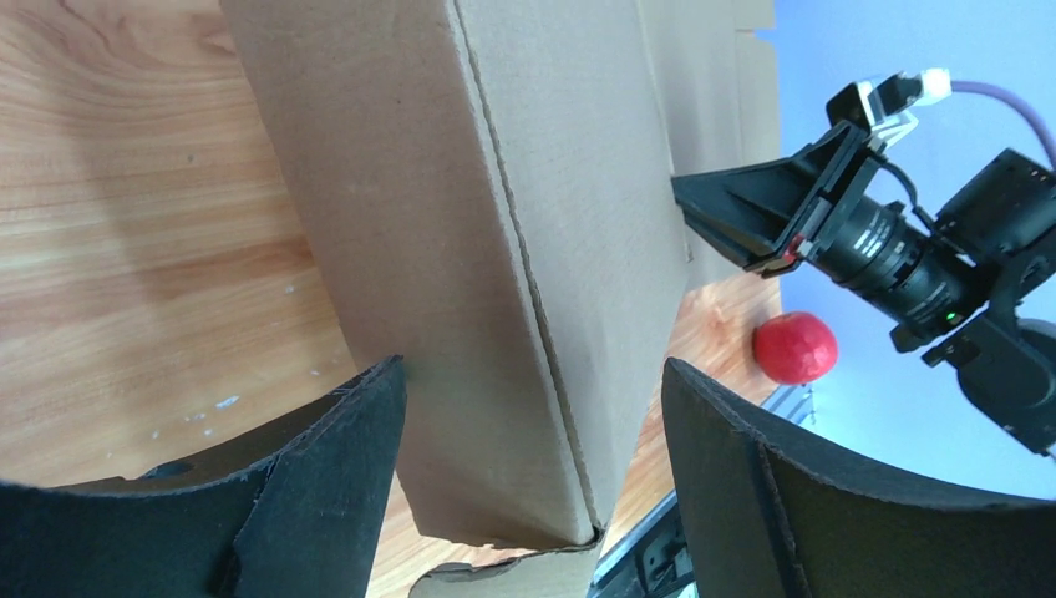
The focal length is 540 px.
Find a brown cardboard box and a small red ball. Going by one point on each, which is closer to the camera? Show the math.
Brown cardboard box: at (460, 112), depth ≈ 11.6 cm
Small red ball: at (793, 341), depth ≈ 54.9 cm
Compare the depths: 11.6 < 54.9
Closer: brown cardboard box
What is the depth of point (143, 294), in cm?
20.3
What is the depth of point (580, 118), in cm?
18.4
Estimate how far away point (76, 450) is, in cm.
19.0
